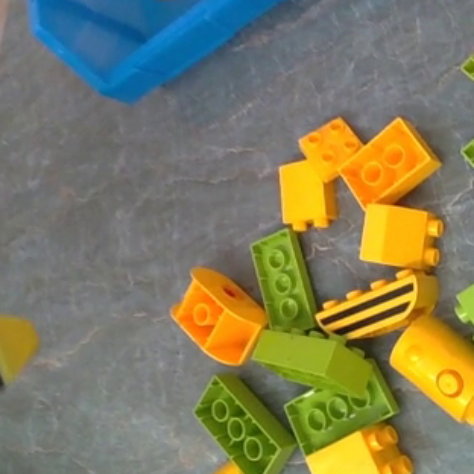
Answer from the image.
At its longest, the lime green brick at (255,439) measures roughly 2.6 inches.
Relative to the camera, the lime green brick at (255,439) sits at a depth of 13.9 inches.
